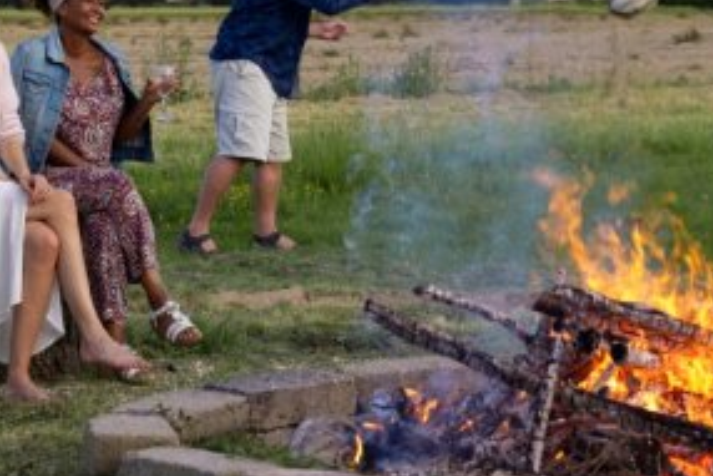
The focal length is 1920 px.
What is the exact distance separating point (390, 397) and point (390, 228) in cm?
575

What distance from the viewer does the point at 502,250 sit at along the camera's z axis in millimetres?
11054

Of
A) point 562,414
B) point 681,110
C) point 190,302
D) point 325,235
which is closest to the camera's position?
point 562,414

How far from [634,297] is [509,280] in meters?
3.11

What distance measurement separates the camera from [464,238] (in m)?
11.4

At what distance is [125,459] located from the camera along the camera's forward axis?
5491mm

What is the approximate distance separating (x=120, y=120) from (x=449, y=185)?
481cm

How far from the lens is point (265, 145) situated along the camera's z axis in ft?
34.5

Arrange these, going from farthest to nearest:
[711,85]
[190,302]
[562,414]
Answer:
[711,85]
[190,302]
[562,414]

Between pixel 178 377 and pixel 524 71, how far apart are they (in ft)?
24.4

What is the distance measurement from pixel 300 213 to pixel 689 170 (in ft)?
12.6

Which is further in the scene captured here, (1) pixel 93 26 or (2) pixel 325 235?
(2) pixel 325 235

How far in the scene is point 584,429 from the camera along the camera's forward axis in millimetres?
5561

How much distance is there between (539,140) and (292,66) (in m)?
1.54

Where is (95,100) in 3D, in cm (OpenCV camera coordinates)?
(-115, -61, 849)

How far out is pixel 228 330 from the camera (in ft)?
27.9

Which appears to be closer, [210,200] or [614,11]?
[614,11]

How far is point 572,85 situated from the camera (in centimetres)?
1787

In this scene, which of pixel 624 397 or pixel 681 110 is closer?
pixel 624 397

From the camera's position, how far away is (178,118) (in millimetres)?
21628

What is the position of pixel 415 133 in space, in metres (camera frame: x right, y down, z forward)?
(0.52, -0.93, 17.00)

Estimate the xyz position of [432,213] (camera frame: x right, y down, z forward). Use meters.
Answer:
(0.49, -0.16, 12.32)

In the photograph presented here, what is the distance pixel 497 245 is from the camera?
440 inches
